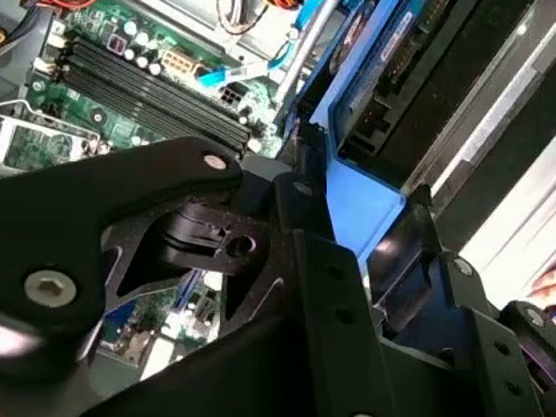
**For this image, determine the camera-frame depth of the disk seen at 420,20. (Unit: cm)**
about 13.2 centimeters

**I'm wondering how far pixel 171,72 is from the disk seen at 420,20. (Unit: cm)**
about 25.3 centimeters

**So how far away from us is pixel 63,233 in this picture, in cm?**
about 7.7 centimeters

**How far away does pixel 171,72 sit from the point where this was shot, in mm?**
about 359 millimeters

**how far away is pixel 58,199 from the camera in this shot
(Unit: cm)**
about 8.2 centimeters

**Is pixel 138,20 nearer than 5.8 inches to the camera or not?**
no

